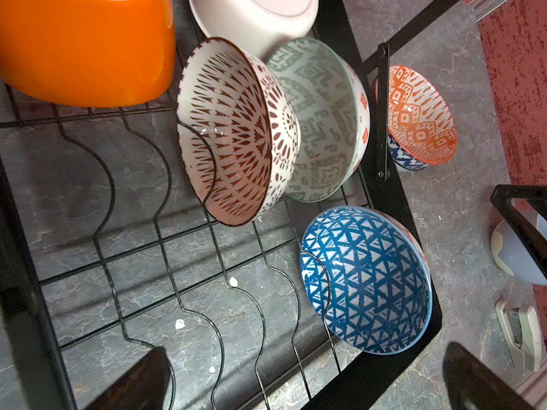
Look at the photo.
[INFO] point x=461, y=174 / point x=175, y=400 distance (inches): 19
[INFO] point x=323, y=285–point x=26, y=83 distance (inches): 10
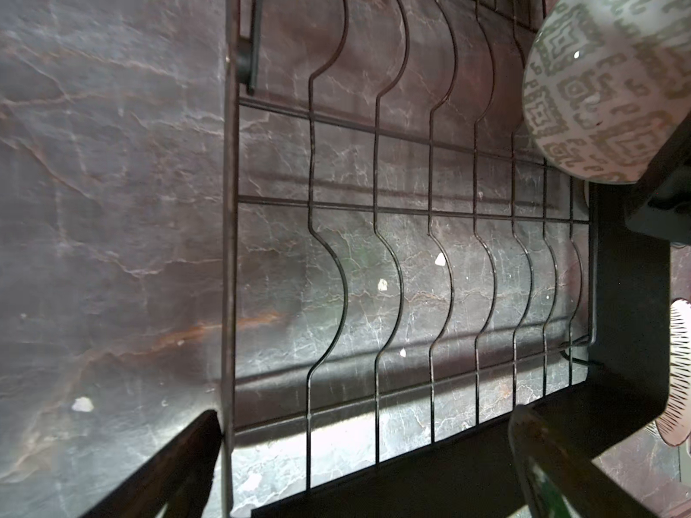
[INFO] point x=547, y=75 / point x=410, y=83 distance (inches): 4
[INFO] point x=426, y=37–point x=71, y=490 distance (inches): 11
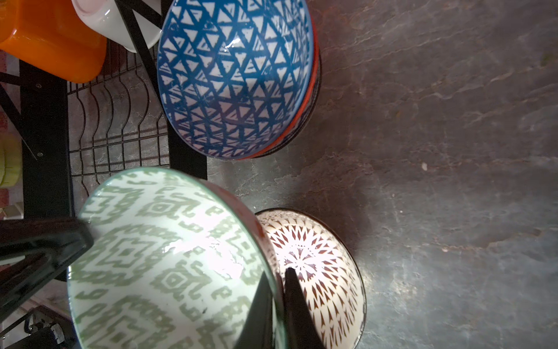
[INFO] point x=430, y=175 / point x=185, y=312 distance (inches): 8
[INFO] point x=47, y=161–point x=87, y=299 distance (inches): 13
